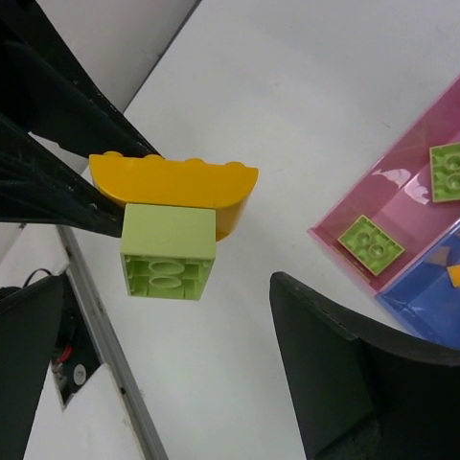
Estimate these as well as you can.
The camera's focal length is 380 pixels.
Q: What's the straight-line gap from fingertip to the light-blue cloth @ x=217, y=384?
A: I can't answer that: there isn't a light-blue cloth in the photo.
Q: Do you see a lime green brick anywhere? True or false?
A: True.
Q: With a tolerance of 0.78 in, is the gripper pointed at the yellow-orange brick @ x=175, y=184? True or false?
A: False.
